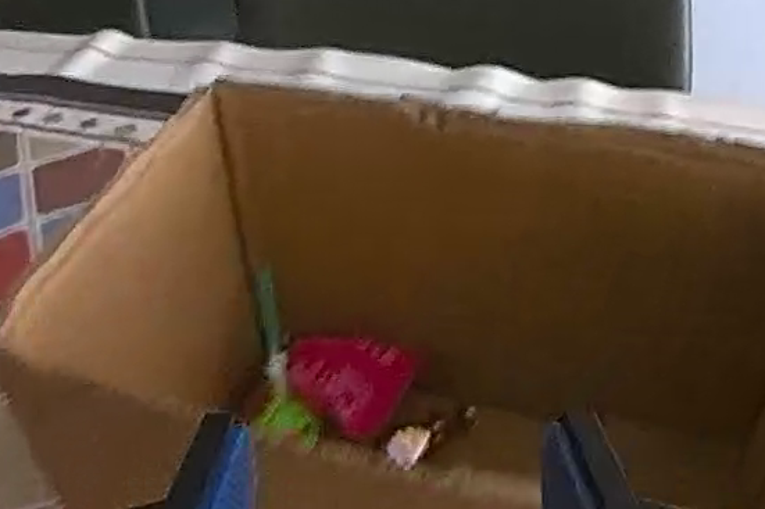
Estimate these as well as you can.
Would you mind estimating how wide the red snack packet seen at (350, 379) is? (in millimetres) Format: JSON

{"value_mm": 49}

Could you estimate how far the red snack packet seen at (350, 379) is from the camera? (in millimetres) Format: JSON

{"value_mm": 335}

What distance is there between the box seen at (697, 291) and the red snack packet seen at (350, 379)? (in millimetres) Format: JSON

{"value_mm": 138}

